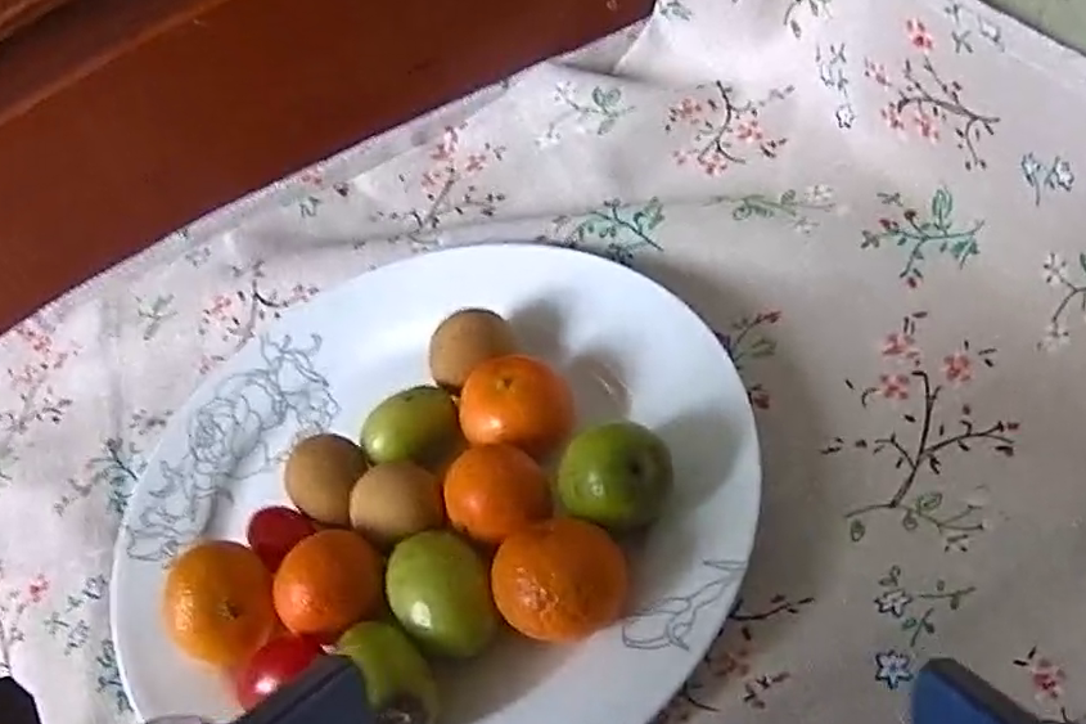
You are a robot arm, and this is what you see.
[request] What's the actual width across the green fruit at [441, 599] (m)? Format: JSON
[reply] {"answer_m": 0.026}
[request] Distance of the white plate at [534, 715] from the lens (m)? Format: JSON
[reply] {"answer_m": 0.231}
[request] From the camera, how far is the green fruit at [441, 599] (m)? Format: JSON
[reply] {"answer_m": 0.237}
